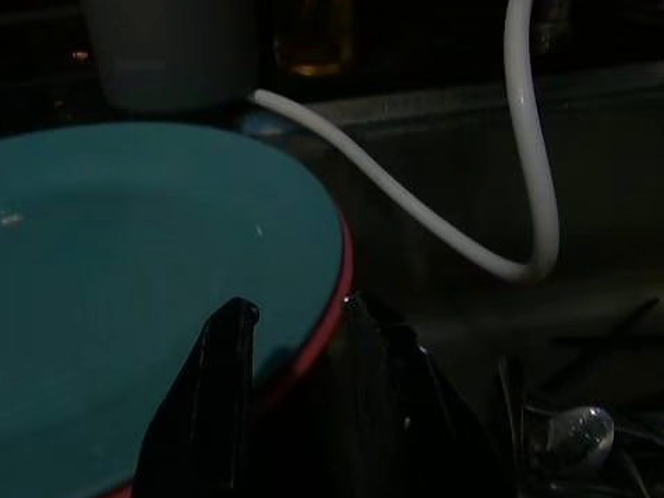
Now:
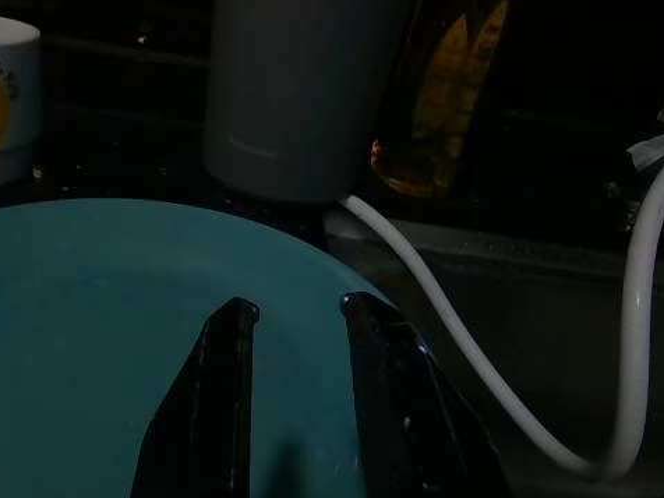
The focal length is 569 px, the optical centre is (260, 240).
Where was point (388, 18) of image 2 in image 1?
out of view
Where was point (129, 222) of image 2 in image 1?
[24, 157]
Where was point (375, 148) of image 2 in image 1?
[276, 45]
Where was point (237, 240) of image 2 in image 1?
[132, 144]
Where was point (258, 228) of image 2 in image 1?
[150, 128]
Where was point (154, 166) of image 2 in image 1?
[59, 115]
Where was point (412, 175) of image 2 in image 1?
[315, 56]
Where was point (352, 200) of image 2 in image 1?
[259, 93]
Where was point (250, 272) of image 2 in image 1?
[148, 168]
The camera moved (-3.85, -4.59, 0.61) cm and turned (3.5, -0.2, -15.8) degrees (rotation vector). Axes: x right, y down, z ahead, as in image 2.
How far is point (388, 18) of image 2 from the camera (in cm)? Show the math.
In image 1: out of view, so can't triangulate
Estimated depth ≈ 32.7 cm
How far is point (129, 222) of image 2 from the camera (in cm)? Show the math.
In image 1: (24, 157)
Lens distortion: small
With the camera's turn undone = (24, 157) rotated by (-3.5, 0.2, 15.8) degrees = (55, 132)
Parallax in y = 132 - 222 = -90 px
Pixels from centre = 132 - 240 = -108 px
Depth = (focal length × move down - pixels from centre × move ahead) / parallax = (569 × (-4.59) - (-108) × 0.61) / (-90) = (-2611.71 - (-65.88)) / (-90) = -2545.83 / (-90) = 28.3 cm
